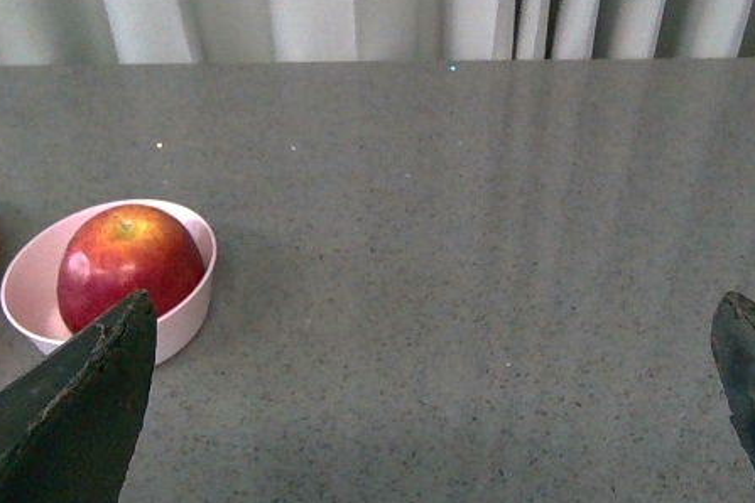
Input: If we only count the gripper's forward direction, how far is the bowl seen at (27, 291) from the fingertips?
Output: Roughly 8.9 inches.
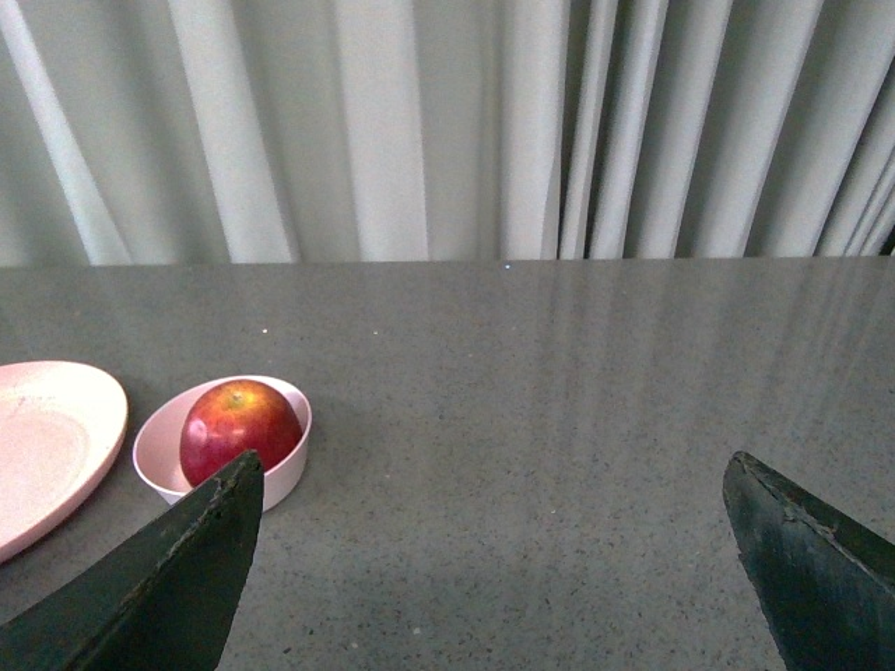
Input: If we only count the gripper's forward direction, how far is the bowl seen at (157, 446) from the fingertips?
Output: Roughly 9.0 inches.
